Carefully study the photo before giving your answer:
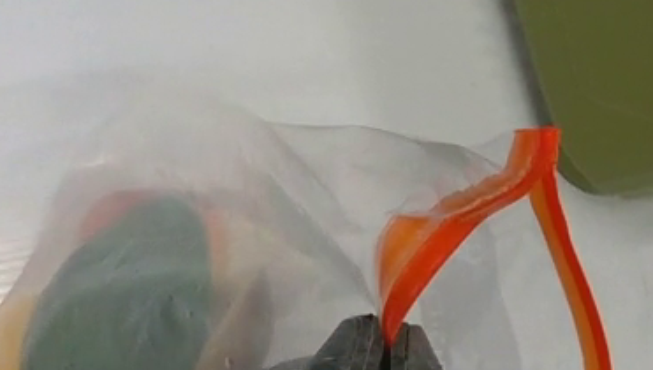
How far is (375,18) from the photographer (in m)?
0.49

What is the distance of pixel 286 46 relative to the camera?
45.5cm

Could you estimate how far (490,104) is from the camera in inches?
20.03

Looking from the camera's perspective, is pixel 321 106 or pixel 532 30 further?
pixel 532 30

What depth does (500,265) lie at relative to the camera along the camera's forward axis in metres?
0.46

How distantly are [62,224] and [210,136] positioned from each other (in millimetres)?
89

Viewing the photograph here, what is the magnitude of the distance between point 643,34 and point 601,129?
71 millimetres

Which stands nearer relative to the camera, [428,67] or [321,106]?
[321,106]

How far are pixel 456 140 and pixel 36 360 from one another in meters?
0.28

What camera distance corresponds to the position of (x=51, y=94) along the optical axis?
0.40 metres

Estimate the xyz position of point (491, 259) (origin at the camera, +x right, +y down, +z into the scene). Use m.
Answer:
(0.102, 0.046, 0.459)

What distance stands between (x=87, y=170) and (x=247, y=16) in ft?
0.42

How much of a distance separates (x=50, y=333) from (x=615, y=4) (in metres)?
0.34

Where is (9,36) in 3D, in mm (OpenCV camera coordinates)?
(-151, -71, 394)

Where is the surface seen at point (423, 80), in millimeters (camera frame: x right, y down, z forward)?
(63, -66, 490)

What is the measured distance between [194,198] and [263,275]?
55 millimetres

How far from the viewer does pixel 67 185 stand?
389mm

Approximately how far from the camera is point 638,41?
41.3 cm

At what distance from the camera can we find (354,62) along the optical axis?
1.548 ft

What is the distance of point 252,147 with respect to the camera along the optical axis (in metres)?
0.43
